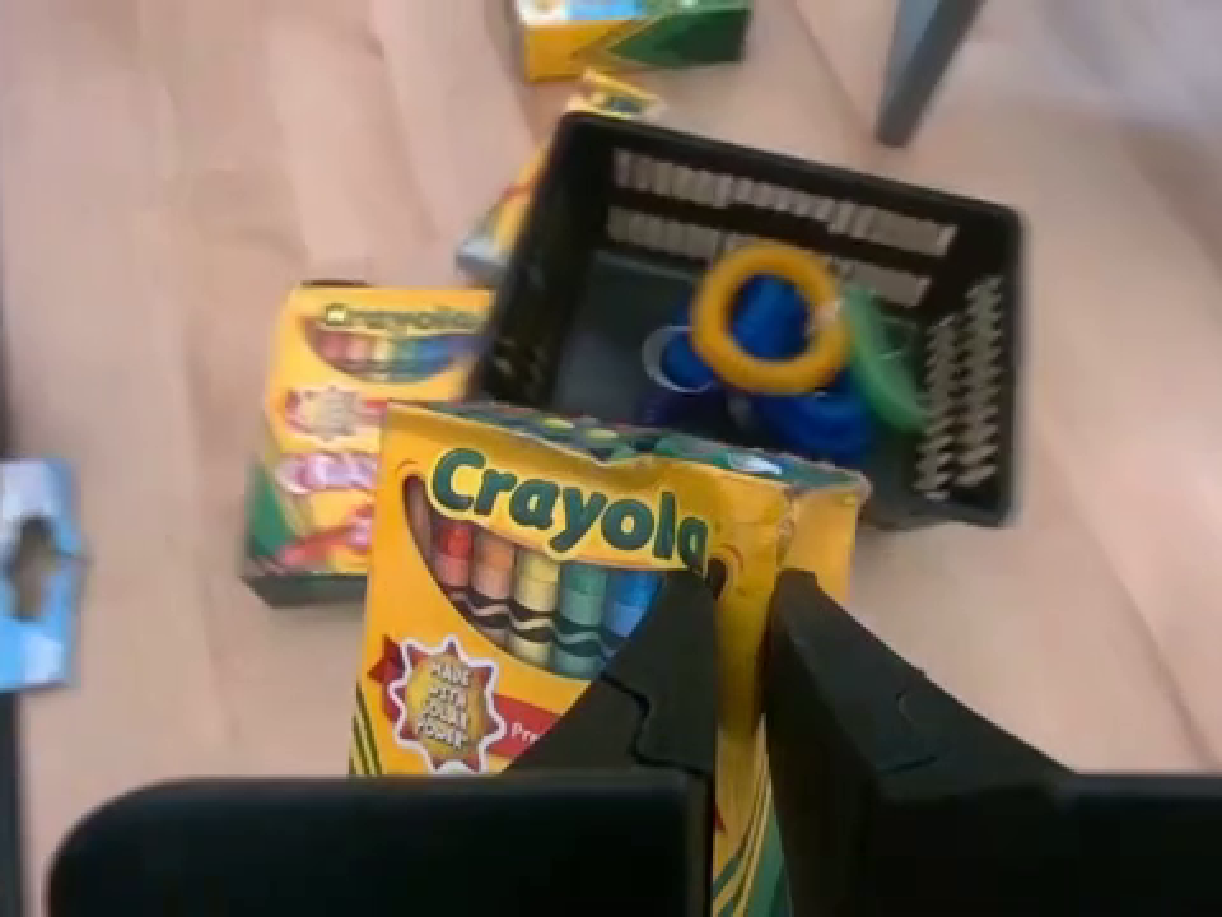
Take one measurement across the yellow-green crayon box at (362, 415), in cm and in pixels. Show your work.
Physical span ≈ 10.0 cm
Edges: (327, 600), (387, 291)
Span in the image = √((387 − 327)² + (600 − 291)²) = 315 px
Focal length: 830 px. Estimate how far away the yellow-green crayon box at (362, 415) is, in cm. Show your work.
Distance = focal length × physical span ÷ span in the image = 830 × 10.0 ÷ 315 = 26.3 cm
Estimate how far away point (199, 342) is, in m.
0.285
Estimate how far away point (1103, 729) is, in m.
0.257
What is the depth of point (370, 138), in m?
0.326
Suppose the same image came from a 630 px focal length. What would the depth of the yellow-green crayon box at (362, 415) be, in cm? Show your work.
Distance = focal length × physical span ÷ span in the image = 630 × 10.0 ÷ 315 = 20.0 cm
